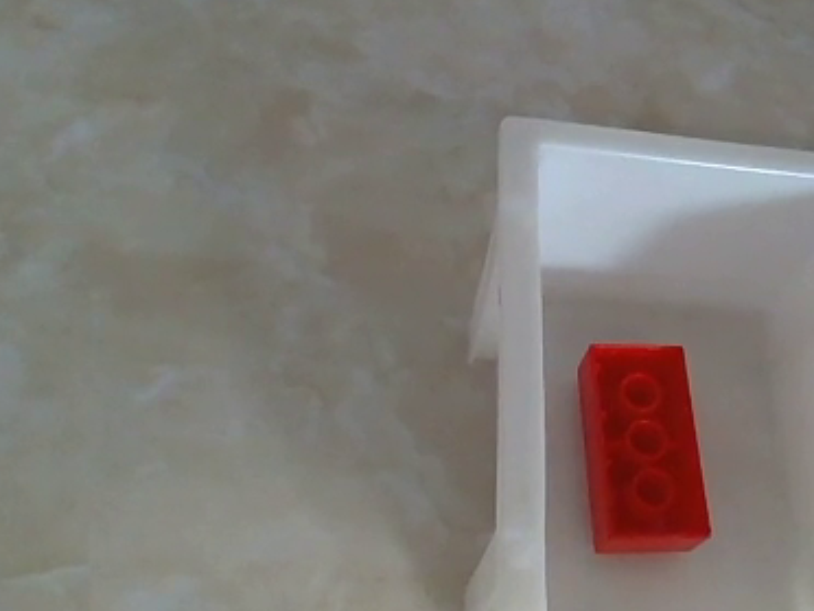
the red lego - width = 3.4 centimetres.
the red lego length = 6.5 centimetres.
